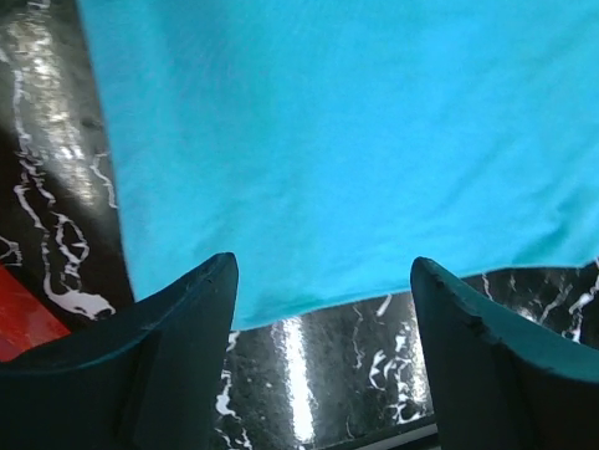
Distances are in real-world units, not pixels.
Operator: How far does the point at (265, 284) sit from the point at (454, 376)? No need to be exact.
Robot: About 7 in apart.
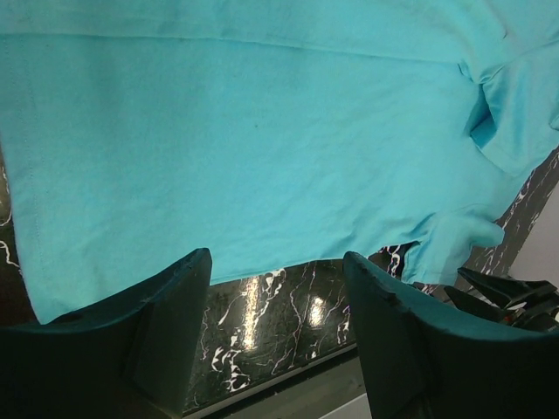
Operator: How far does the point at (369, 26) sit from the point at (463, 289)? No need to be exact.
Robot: About 19 in apart.
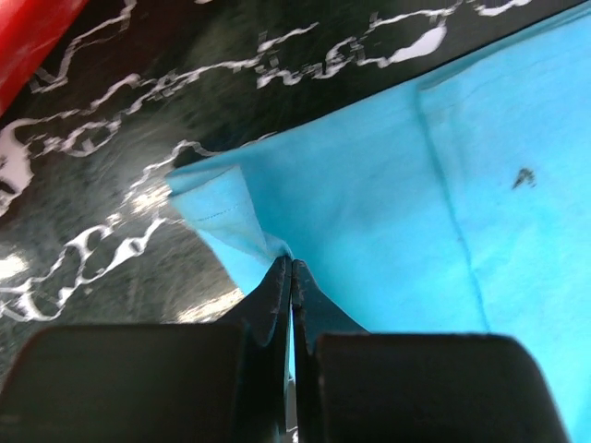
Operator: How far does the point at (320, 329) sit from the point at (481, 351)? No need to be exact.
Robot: About 2 in apart.
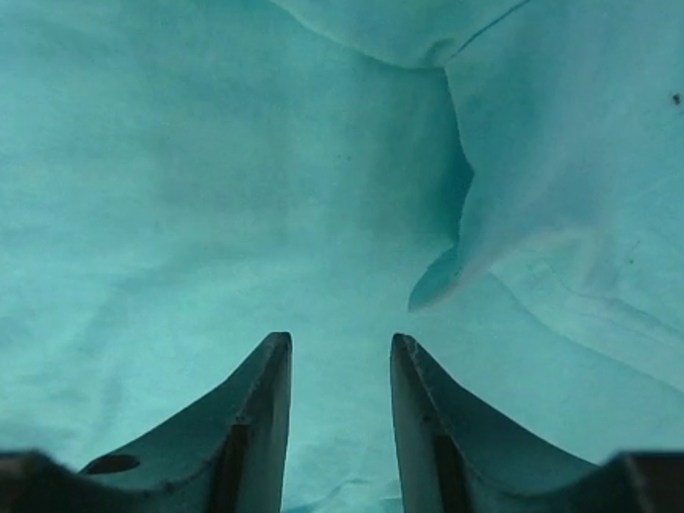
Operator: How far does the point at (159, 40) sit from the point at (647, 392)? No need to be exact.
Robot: About 8 in apart.
